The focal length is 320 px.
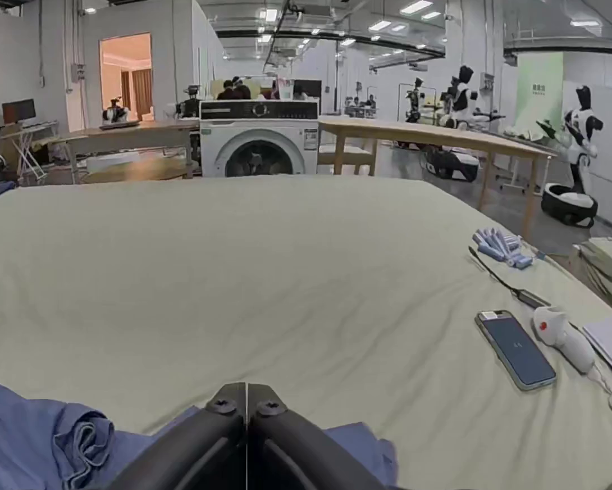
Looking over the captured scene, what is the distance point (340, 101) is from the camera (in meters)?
7.193

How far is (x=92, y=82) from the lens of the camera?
4822mm

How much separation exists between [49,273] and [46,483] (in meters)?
0.399

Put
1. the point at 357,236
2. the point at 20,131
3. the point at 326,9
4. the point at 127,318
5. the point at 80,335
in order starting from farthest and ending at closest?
the point at 326,9, the point at 20,131, the point at 357,236, the point at 127,318, the point at 80,335

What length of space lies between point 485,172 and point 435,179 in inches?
67.34

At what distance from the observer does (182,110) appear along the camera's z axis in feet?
8.479

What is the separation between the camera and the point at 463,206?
3.199 ft

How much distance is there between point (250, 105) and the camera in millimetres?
1407

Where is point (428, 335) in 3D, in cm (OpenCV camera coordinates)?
(16.3, 11.5, 39.3)

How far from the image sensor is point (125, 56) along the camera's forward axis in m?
4.950

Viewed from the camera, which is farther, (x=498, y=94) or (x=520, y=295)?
(x=498, y=94)

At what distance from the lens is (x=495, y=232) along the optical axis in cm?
72.4

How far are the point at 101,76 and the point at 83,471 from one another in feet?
22.921

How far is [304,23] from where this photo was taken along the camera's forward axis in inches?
260.54

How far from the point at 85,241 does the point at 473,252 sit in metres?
0.808

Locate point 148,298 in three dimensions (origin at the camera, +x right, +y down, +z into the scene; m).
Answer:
(-0.221, 0.077, 0.409)

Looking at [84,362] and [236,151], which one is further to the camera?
[236,151]

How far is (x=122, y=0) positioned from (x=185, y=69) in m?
1.956

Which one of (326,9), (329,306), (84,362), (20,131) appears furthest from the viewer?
(326,9)

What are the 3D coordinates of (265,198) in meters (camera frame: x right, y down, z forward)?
(-0.111, -0.130, 0.884)

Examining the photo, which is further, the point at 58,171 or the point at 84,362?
the point at 58,171

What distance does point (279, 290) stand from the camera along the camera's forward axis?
466 millimetres

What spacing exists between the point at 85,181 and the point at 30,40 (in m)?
5.370
